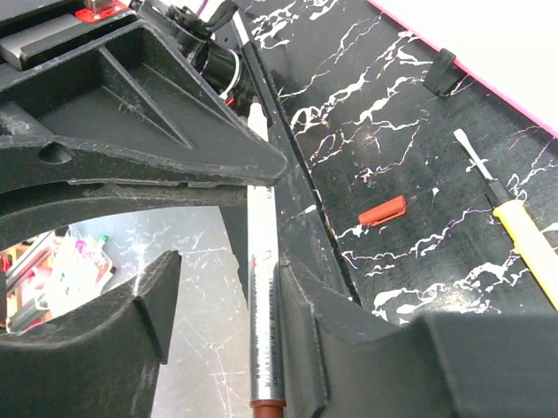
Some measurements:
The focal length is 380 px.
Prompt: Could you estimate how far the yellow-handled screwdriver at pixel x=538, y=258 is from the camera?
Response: Approximately 26.5 cm

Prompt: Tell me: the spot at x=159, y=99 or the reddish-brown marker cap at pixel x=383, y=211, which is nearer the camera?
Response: The spot at x=159, y=99

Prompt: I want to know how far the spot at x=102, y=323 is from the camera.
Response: Approximately 7.3 cm

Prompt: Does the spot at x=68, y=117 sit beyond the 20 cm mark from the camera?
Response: No

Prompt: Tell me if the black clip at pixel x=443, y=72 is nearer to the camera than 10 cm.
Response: No

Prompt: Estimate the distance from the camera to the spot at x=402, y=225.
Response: Approximately 33.5 cm

